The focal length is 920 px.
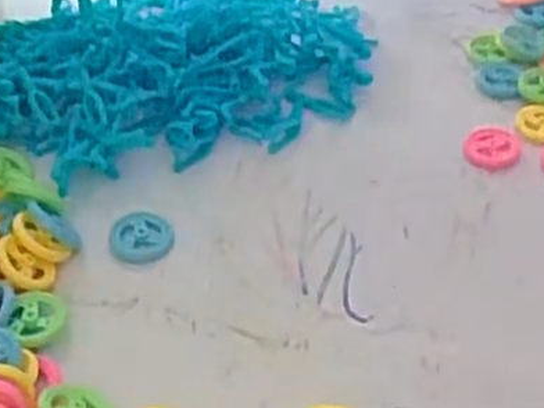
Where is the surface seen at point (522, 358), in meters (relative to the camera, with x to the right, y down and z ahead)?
(0.107, 0.066, 0.389)

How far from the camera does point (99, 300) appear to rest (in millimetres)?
414

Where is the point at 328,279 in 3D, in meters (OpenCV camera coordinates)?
(0.026, 0.035, 0.421)

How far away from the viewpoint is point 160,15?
1.899ft

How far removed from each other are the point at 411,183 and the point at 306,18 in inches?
5.00

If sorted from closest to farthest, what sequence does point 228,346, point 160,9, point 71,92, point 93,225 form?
point 228,346 → point 93,225 → point 71,92 → point 160,9

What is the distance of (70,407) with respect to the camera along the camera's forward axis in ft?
1.19

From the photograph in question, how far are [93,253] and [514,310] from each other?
7.65 inches

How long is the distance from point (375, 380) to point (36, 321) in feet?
0.48

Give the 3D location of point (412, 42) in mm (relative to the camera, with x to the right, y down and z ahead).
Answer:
(87, -100, 571)

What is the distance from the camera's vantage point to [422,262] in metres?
0.44

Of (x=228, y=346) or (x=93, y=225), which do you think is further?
(x=93, y=225)

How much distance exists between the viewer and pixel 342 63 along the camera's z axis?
0.52 m

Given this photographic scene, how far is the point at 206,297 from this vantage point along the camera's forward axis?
1.365 ft

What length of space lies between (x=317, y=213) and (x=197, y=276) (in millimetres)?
72

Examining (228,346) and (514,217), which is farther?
(514,217)

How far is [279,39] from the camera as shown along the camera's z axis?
527 mm

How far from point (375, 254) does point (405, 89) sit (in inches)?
5.29

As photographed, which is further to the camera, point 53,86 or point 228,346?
point 53,86

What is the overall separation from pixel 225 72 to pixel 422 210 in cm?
13.4

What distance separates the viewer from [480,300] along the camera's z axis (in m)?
0.42

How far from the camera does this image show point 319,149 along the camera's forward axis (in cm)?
49.2

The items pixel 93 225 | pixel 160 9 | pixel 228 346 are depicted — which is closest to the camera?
pixel 228 346
